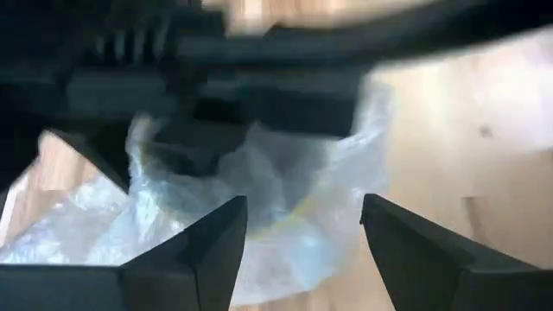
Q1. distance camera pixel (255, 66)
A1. Roughly 3.3 inches

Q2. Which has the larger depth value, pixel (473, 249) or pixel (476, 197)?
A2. Pixel (476, 197)

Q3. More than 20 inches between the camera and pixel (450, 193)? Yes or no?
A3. No

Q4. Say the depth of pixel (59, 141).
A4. Roughly 9.0 inches

